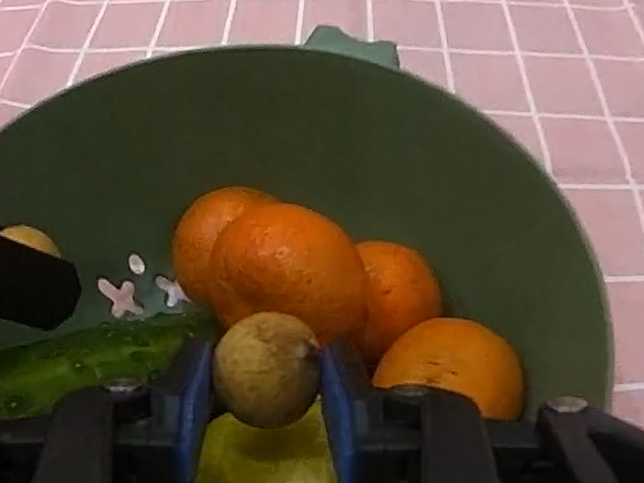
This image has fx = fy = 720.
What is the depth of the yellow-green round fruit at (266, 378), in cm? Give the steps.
Physical span ≈ 2.3 cm
Edges: (266, 312), (266, 428)
Span in pixels = 428 - 312 = 116 px
Distance from the camera = focal length * physical span / span in pixels = 720 * 2.3 / 116 = 14.3 cm
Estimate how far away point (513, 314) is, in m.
0.197
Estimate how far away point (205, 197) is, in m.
0.248
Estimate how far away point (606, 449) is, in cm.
7.8
